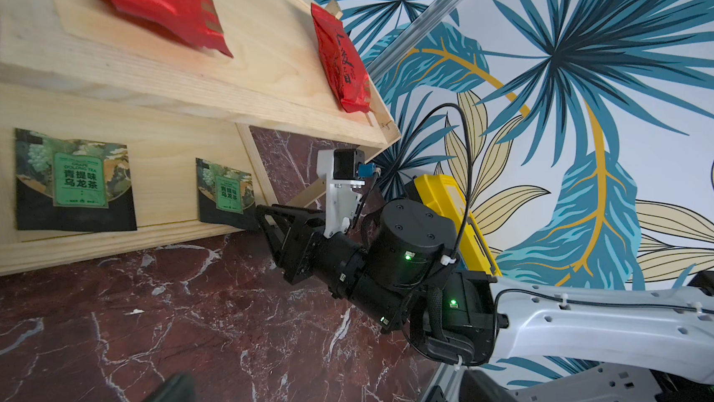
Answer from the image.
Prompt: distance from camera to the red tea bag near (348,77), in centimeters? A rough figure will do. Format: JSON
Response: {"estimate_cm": 26}

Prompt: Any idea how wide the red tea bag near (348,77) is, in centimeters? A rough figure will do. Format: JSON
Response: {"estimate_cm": 4}

